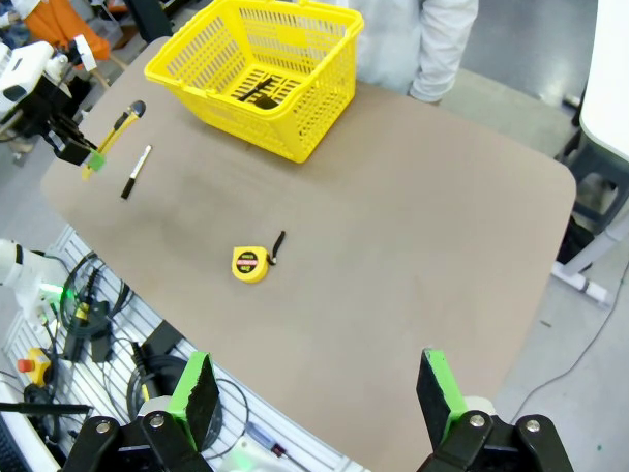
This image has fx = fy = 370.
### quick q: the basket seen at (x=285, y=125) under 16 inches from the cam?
No

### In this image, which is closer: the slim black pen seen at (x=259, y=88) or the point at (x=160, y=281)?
point at (x=160, y=281)

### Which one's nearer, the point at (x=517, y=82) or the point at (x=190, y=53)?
point at (x=190, y=53)

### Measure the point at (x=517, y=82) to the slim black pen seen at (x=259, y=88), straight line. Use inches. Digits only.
64.9

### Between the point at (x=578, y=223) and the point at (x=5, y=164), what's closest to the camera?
point at (x=578, y=223)

